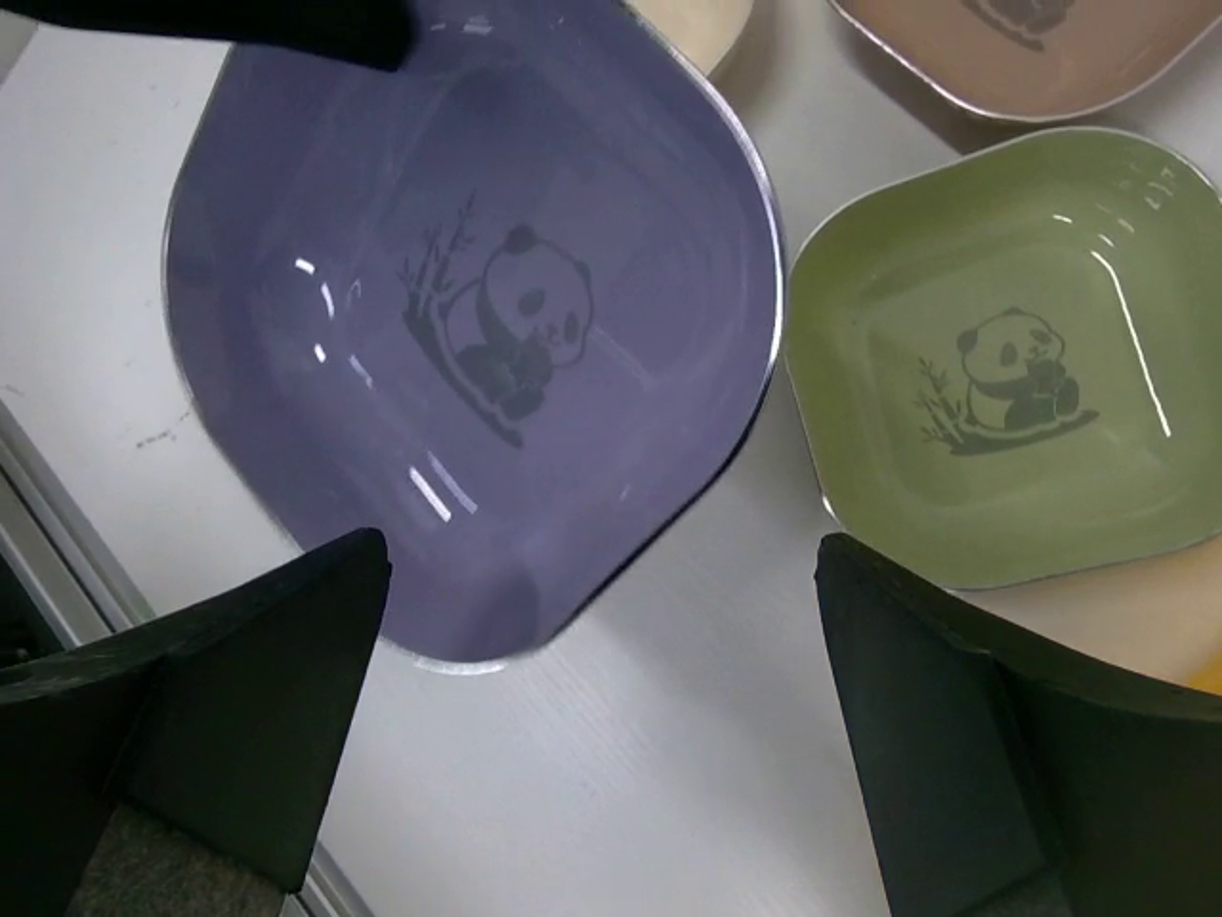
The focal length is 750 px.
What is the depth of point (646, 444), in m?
0.163
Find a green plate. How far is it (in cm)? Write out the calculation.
Pixel: (1003, 344)
Endpoints: (1004, 146), (1004, 583)
Apparent size = 583 − 146 = 437 px
Physical size ≈ 14.8 cm
Depth = focal length × physical size ÷ apparent size = 750 × 14.8 ÷ 437 = 25.4 cm
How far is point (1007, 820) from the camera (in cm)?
7.4
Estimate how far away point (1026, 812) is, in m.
0.071
